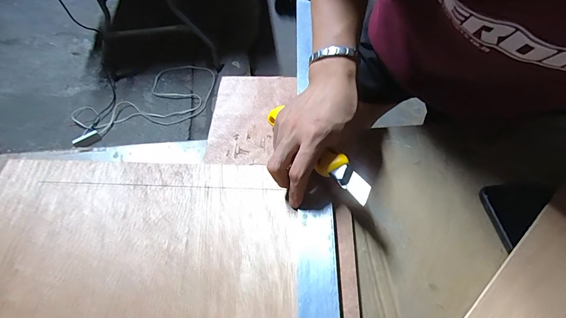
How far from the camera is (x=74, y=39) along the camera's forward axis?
1693mm

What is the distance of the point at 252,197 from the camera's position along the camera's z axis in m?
0.34

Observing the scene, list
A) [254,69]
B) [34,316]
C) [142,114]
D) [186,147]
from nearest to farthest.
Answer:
1. [34,316]
2. [186,147]
3. [142,114]
4. [254,69]

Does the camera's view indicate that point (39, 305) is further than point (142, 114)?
No

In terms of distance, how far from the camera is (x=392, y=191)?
0.37 metres

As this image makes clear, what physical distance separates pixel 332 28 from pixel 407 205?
219 mm

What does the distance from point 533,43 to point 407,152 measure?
6.96 inches

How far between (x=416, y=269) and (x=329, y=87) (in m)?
0.21

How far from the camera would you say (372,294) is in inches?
12.16

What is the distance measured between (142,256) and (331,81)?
0.27 metres

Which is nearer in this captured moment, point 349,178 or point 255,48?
point 349,178

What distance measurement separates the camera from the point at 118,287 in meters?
0.29

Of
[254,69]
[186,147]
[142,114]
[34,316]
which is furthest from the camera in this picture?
[254,69]

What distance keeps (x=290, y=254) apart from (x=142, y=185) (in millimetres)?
190

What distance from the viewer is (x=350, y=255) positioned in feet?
1.04

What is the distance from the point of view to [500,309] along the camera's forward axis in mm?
297

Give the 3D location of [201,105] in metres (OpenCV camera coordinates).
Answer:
(-0.403, -0.260, 1.464)

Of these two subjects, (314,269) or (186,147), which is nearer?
(314,269)

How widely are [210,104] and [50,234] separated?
1.23m

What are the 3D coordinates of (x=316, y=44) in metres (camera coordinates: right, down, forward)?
(0.038, -0.134, 0.362)

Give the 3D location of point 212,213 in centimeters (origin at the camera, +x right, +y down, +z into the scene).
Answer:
(-7.9, 6.1, 33.4)

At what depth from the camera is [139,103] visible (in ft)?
4.76

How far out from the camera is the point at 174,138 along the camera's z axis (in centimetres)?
131.7
